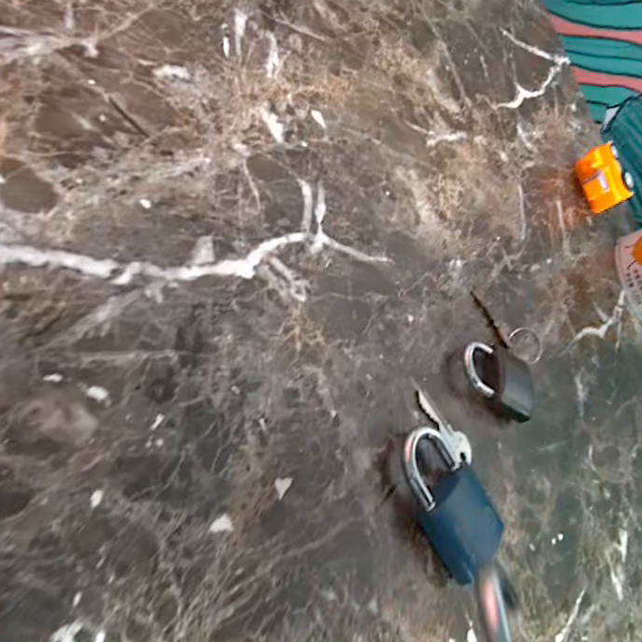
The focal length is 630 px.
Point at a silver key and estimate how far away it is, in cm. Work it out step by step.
Location: (458, 443)
Endpoints: (421, 388), (471, 463)
Span in the image = √((471 − 421)² + (463 − 388)²) = 90 px
Real span ≈ 4.2 cm
Depth = focal length × real span / span in the image = 630 × 4.2 / 90 = 29.4 cm
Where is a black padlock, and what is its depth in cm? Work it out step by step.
Location: (501, 376)
Endpoints: (467, 346), (533, 408)
Span in the image = √((533 − 467)² + (408 − 346)²) = 91 px
Real span ≈ 4.6 cm
Depth = focal length × real span / span in the image = 630 × 4.6 / 91 = 31.8 cm
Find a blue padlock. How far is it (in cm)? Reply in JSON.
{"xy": [458, 517], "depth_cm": 26.3}
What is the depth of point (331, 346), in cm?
25.9
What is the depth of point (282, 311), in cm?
24.5
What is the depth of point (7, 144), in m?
0.188
